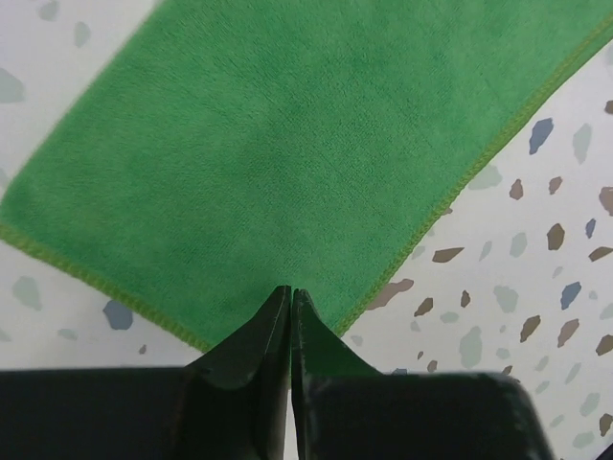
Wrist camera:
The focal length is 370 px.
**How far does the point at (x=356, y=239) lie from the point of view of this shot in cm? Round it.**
18

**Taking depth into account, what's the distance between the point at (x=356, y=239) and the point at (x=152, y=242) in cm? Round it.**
9

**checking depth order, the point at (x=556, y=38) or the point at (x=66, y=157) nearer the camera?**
point at (x=66, y=157)

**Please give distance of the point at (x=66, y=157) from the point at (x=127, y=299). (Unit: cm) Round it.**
6

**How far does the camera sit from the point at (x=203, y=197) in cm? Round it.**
16

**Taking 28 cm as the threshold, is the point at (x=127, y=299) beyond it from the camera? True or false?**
false

